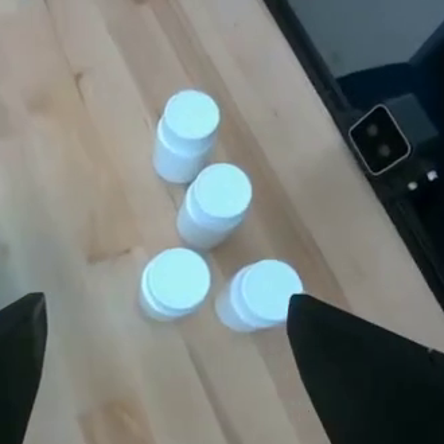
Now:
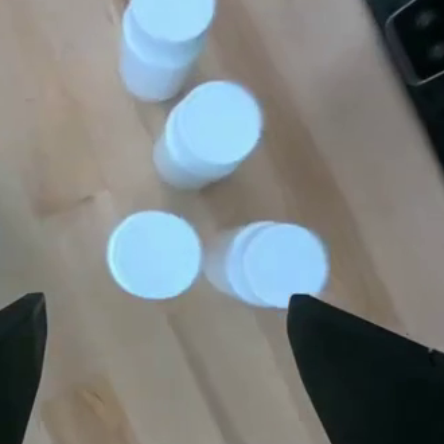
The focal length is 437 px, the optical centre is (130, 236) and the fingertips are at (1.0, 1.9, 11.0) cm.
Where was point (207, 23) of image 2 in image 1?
[216, 125]
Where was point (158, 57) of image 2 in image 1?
[181, 149]
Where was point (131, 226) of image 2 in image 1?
[160, 259]
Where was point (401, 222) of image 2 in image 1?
[373, 278]
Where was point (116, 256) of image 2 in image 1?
[148, 283]
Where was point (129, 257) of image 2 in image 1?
[159, 280]
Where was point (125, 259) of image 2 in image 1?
[156, 281]
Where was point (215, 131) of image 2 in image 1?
[220, 195]
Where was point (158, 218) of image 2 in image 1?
[180, 252]
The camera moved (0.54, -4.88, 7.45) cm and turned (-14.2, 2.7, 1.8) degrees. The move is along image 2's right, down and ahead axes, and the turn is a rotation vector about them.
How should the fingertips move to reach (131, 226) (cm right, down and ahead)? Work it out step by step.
Match in image 1: (160, 259)
Lens distortion: small
With the camera's turn undone = (160, 259) rotated by (14.2, -2.7, -1.8) degrees = (139, 149)
Disparity in y = 149 − 226 = -77 px
Pixels from centre = 149 − 236 = -87 px
Depth = (focal length × move down − pixels from centre × move ahead) / disparity = (437 × (-4.88) − (-87) × 7.45) / (-77) = (-2132.56 − (-648.15)) / (-77) = -1484.41 / (-77) = 19.3 cm
Right of the camera = (x − centre x) × depth / focal length = (131 − 130) × 19.3 / 437 = 0.0 cm
Down from the camera = (y − centre y) × depth / focal length = (226 − 236) × 19.3 / 437 = -0.4 cm
Offset = (right, down, depth) − fingertips = (0.0, -0.4, 19.3) − (1.0, 1.9, 11.0) = (-1.0, -2.3, 8.3) cm
Is that point where the fingertips would close? no
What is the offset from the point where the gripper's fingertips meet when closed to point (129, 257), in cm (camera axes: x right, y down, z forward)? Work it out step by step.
Match in image 1: (159, 280)
Lens distortion: small
With the camera's turn undone = (159, 280) rotated by (14.2, -2.7, -1.8) degrees = (138, 170)
Disparity in y = 170 − 257 = -87 px
Pixels from centre = 170 − 236 = -66 px
Depth = (focal length × move down − pixels from centre × move ahead) / disparity = (437 × (-4.88) − (-66) × 7.45) / (-87) = (-2132.56 − (-491.7)) / (-87) = -1640.86 / (-87) = 18.9 cm
Right of the camera = (x − centre x) × depth / focal length = (129 − 130) × 18.9 / 437 = 0.0 cm
Down from the camera = (y − centre y) × depth / focal length = (257 − 236) × 18.9 / 437 = 0.9 cm
Offset = (right, down, depth) − fingertips = (0.0, 0.9, 18.9) − (1.0, 1.9, 11.0) = (-1.0, -1.0, 7.9) cm
Is that point where the fingertips would close? no
